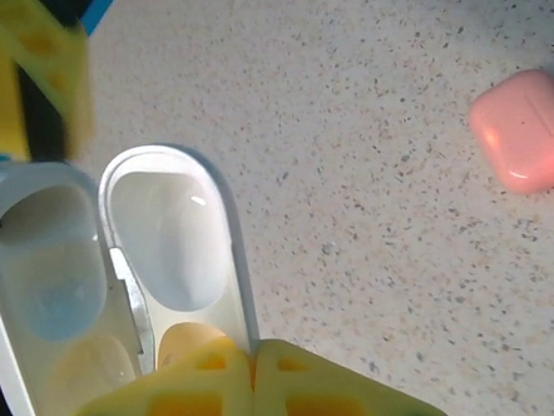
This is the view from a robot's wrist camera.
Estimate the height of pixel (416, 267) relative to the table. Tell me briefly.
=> Its height is 0.0cm.
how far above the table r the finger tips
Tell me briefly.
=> The drop is 18.1cm.
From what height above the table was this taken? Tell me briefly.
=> The camera is at 25.9cm.
